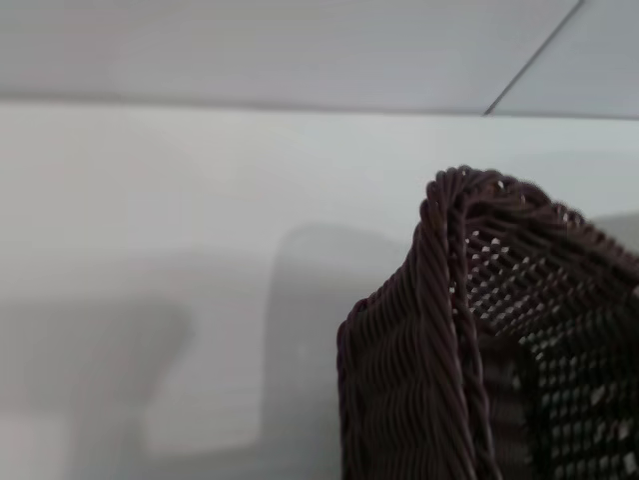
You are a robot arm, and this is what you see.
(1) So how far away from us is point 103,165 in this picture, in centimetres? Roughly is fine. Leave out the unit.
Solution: 36
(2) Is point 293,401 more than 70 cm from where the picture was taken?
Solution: No.
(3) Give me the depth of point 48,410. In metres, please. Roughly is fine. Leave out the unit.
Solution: 0.29
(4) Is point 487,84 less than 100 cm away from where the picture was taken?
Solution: Yes.
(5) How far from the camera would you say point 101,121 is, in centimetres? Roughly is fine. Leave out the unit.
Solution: 38
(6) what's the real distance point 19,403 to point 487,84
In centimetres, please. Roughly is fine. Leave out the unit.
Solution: 37
